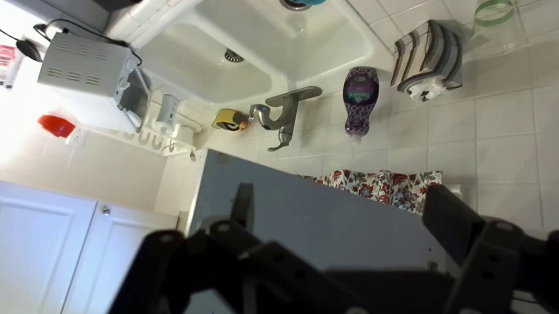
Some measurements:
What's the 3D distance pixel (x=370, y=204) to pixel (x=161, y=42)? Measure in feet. Approx. 3.9 feet.
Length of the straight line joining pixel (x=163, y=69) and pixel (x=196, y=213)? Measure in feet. Approx. 3.8 feet.
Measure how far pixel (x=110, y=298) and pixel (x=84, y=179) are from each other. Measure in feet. Approx. 2.0 feet.
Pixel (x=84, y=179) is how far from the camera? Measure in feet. Approx. 5.3 feet.
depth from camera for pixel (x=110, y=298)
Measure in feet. Approx. 4.4 feet.
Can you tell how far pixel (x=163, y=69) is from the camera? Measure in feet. Approx. 4.2 feet.
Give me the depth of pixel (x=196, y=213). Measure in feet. Approx. 0.9 feet.
